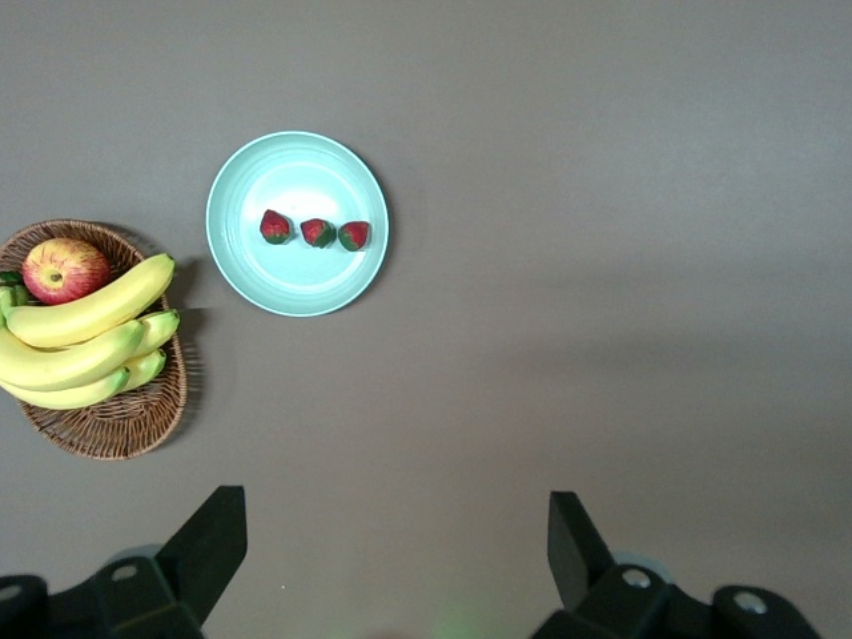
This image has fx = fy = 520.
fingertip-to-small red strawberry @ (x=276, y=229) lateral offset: 15.5 centimetres left
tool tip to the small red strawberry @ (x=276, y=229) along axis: 39.8 centimetres
